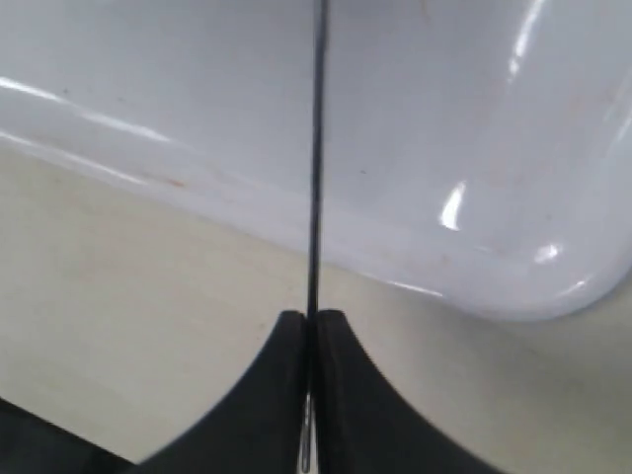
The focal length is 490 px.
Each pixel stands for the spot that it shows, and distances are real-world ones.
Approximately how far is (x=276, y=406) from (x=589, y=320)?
0.357 feet

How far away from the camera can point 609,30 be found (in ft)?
0.37

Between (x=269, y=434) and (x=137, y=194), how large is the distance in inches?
4.69

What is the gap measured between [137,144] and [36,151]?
0.139ft

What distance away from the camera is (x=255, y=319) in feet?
0.58

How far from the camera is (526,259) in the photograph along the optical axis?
0.455 feet

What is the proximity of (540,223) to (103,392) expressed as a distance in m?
0.19

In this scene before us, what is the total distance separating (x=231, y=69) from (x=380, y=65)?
0.04 m

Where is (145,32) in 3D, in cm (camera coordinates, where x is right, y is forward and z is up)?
(-4.8, 14.1, 5.3)

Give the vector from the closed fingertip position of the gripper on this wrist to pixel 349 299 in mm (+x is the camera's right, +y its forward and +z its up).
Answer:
(12, 43, 4)

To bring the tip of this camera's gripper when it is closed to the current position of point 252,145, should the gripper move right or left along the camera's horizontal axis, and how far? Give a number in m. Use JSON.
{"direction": "left", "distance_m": 0.018}

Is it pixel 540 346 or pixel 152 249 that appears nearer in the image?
pixel 540 346

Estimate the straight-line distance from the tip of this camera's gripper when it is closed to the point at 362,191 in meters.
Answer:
0.05

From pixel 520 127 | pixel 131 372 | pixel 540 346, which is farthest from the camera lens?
pixel 131 372

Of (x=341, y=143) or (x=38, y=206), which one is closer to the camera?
(x=341, y=143)

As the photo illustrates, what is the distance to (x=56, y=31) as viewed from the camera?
14.8 cm

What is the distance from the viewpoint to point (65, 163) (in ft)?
0.54

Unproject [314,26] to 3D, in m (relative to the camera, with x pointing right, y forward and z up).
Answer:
(0.000, 0.128, 0.050)

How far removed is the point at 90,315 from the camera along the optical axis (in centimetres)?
19.7

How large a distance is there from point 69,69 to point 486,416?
0.18 meters

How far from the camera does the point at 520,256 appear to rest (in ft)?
0.46

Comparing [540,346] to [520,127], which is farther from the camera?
[540,346]

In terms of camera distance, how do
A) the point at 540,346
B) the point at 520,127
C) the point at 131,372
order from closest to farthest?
the point at 520,127 < the point at 540,346 < the point at 131,372

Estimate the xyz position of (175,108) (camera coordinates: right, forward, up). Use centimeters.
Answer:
(-4.2, 14.8, 3.3)

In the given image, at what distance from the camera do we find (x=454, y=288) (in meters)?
0.15

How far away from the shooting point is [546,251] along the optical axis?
0.14 metres

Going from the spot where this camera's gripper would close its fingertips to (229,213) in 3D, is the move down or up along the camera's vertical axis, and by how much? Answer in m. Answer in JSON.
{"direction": "up", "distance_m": 0.033}
